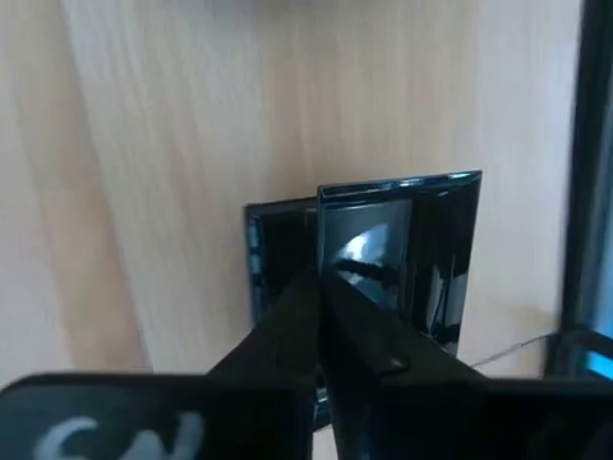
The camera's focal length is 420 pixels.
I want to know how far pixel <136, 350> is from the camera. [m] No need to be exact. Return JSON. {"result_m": 0.17}
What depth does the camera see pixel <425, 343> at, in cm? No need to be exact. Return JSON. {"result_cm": 7}
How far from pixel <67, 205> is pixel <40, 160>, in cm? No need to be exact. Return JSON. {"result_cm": 2}
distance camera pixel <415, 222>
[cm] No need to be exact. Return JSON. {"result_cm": 14}
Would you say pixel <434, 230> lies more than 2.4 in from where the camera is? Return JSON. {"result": true}
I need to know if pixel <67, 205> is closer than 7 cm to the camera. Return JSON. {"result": false}
